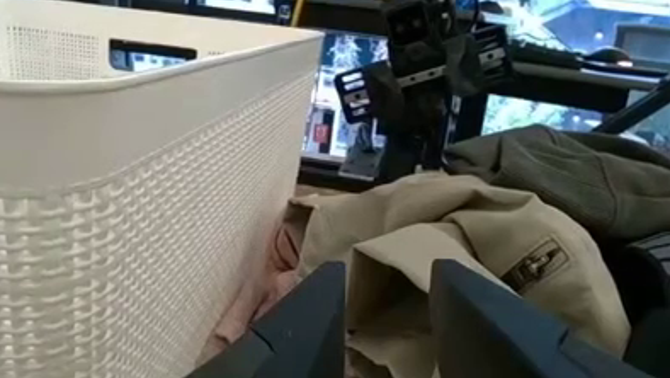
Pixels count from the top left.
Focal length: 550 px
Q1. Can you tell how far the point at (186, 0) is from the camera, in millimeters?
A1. Around 2706 millimeters

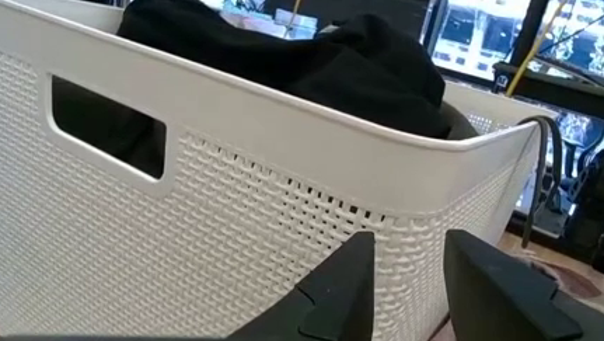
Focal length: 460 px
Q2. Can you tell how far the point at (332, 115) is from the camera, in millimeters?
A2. Around 134 millimeters

